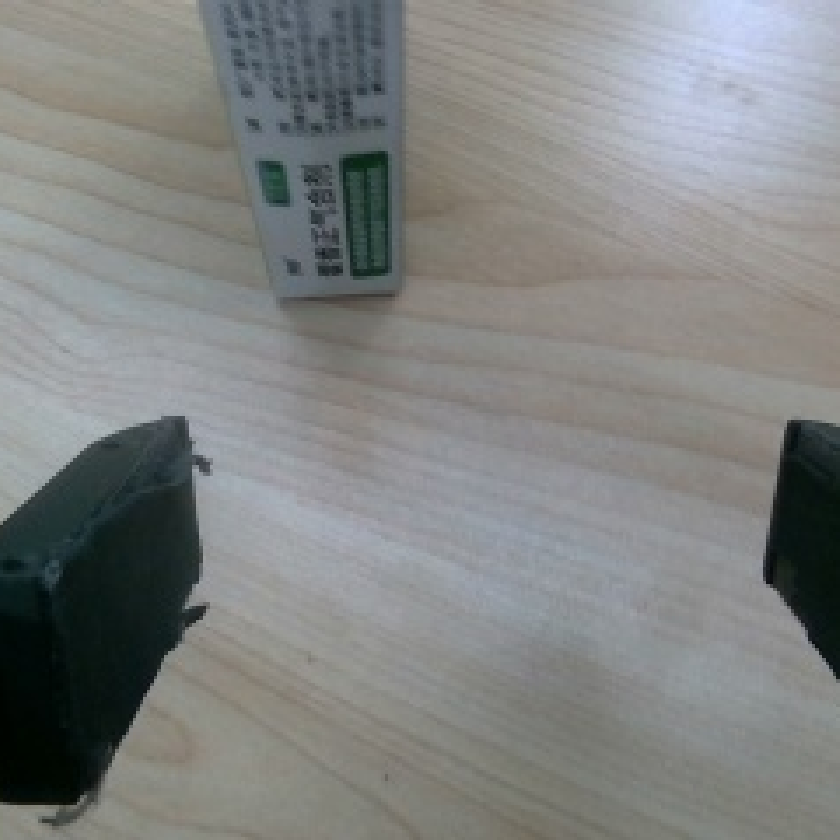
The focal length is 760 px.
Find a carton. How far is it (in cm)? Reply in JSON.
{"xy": [313, 148], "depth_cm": 12.3}
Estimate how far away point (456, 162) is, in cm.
18.3
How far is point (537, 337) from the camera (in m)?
0.165
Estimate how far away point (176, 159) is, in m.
0.179
